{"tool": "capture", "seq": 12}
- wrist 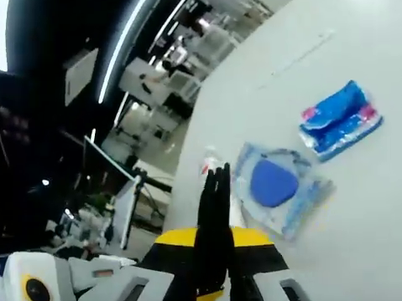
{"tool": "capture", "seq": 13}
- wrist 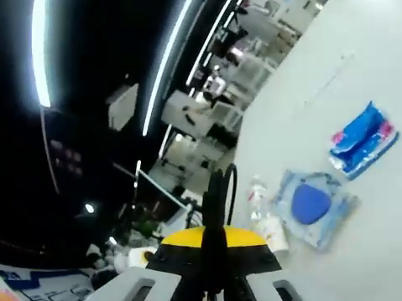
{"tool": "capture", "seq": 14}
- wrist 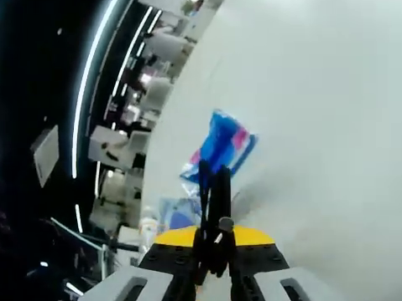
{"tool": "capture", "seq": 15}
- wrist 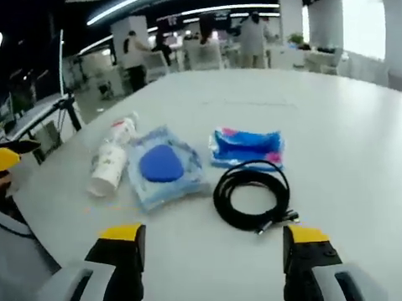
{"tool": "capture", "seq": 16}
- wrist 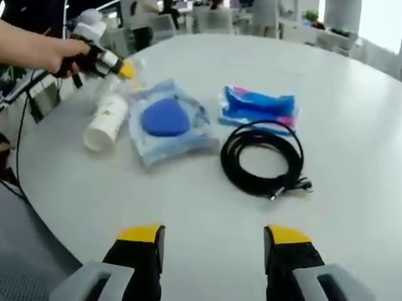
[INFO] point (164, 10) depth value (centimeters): 215.4
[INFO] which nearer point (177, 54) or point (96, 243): point (96, 243)
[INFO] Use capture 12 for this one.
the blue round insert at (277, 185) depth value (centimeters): 27.2
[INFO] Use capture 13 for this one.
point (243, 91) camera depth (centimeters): 343.3
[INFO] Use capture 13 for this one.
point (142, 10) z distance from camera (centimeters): 204.4
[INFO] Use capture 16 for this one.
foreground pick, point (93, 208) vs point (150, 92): point (93, 208)
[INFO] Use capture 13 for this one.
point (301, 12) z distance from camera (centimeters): 190.9
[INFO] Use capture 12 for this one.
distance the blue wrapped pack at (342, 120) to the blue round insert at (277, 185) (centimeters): 15.2
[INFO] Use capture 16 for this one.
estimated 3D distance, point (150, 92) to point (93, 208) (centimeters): 25.8
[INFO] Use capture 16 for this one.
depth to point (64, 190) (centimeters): 20.9
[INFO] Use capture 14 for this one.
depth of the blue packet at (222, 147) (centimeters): 25.2
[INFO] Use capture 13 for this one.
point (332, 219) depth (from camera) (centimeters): 20.9
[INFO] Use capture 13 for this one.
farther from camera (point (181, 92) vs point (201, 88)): point (181, 92)
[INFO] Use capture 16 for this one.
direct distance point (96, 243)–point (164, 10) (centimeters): 313.6
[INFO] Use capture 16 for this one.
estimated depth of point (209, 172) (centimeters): 21.9
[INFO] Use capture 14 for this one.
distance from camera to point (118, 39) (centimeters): 404.8
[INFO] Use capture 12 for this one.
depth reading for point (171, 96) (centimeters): 311.8
